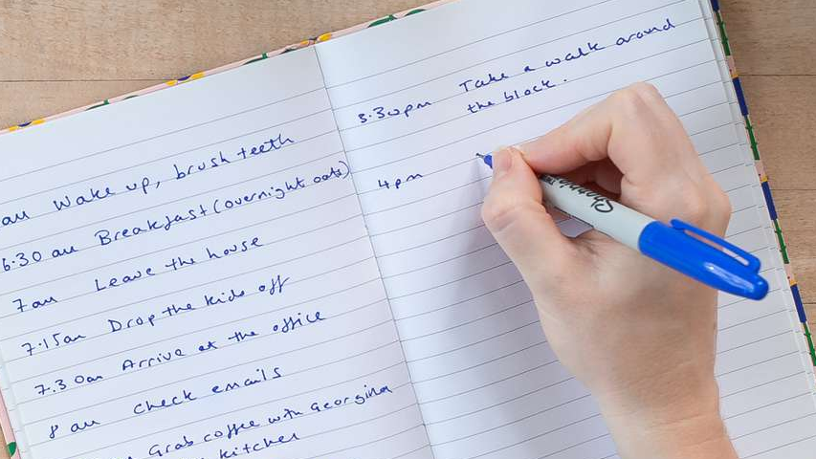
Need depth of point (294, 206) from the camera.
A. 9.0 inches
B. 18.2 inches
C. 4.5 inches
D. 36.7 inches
B.

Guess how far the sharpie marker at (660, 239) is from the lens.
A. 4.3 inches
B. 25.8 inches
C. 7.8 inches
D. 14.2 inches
D.

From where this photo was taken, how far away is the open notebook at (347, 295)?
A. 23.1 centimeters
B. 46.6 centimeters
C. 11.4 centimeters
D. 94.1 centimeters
B.

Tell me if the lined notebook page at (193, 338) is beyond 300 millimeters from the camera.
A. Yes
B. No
A.

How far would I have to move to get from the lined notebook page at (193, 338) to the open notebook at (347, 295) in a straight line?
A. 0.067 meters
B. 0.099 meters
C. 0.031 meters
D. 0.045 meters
A.

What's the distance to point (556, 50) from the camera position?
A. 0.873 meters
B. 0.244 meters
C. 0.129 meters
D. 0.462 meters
D.

